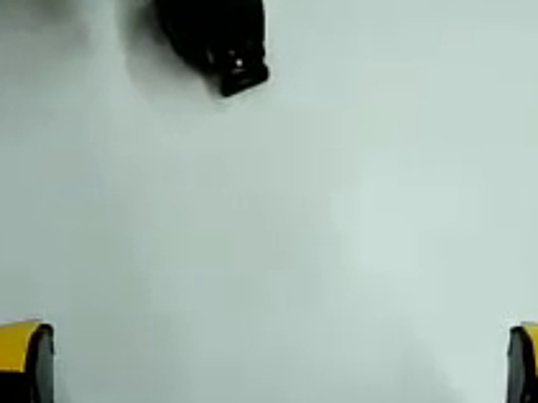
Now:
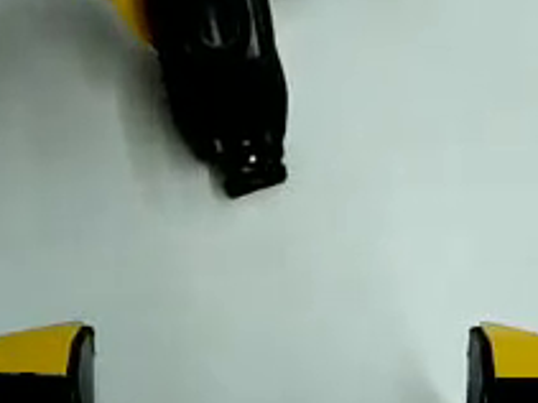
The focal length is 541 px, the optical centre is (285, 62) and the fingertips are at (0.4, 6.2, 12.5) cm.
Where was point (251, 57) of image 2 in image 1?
out of view
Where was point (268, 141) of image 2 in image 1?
[251, 47]
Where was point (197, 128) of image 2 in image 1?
[190, 43]
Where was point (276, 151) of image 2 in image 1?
[258, 54]
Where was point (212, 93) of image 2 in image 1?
[201, 11]
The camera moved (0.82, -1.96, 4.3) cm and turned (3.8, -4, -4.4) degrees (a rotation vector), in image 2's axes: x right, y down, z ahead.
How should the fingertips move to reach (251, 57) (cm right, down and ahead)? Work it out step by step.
Match in image 1: out of view, so can't triangulate
Depth ≈ 19.5 cm
Right of the camera = (x - centre x) × depth / focal length = (251 - 285) × 19.5 / 541 = -1.2 cm
Down from the camera = (y - centre y) × depth / focal length = (57 - 62) × 19.5 / 541 = -0.2 cm
From the fingertips = (right, down, depth) - fingertips = (-1.2, -0.2, 19.5) - (0.4, 6.2, 12.5) = (-1.6, -6.4, 7.0) cm
Would closing now pinch that exact spot? no
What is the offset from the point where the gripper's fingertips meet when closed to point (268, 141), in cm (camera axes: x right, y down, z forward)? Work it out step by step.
Match in image 1: (251, 47)
Lens distortion: small
With the camera's turn undone = (251, 47) rotated by (-3.8, 4, 4.4) degrees = (289, 82)
Parallax in y = 82 - 141 = -59 px
Pixels from centre = 82 - 62 = 20 px
Depth = (focal length × move down - pixels from centre × move ahead) / parallax = (541 × (-1.96) - 20 × 4.3) / (-59) = (-1060.36 - 86) / (-59) = -1146.36 / (-59) = 19.4 cm
Right of the camera = (x - centre x) × depth / focal length = (268 - 285) × 19.4 / 541 = -0.6 cm
Down from the camera = (y - centre y) × depth / focal length = (141 - 62) × 19.4 / 541 = 2.8 cm
From the fingertips = (right, down, depth) - fingertips = (-0.6, 2.8, 19.4) - (0.4, 6.2, 12.5) = (-1.0, -3.4, 6.9) cm
Would closing now pinch that exact spot? no
